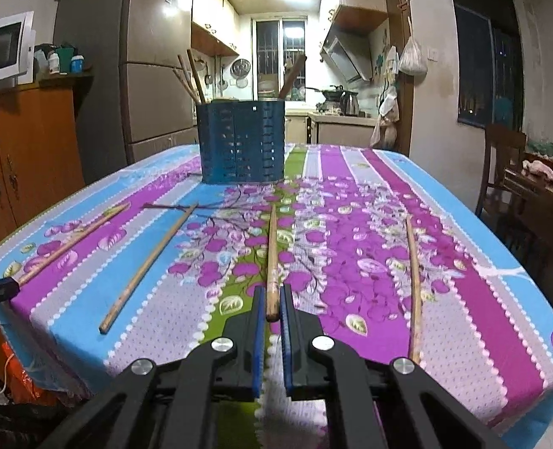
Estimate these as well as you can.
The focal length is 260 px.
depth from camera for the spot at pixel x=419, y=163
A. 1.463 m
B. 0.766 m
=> A
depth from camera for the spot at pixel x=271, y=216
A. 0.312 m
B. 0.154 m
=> A
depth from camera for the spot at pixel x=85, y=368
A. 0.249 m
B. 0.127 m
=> B
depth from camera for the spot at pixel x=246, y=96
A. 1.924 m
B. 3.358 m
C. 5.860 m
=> B
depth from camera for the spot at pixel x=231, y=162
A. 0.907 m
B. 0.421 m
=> B
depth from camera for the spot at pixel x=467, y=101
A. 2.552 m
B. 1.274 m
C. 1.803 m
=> B
